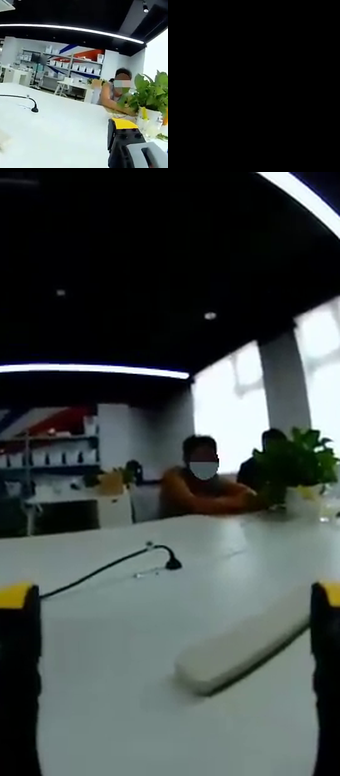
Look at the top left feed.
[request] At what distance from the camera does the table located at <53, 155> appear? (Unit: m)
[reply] 0.267 m
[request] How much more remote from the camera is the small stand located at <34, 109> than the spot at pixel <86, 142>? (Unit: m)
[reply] 0.142 m
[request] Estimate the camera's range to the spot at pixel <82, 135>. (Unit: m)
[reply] 0.440 m
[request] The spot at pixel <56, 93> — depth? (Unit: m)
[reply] 3.293 m
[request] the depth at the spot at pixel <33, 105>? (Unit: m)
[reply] 0.623 m
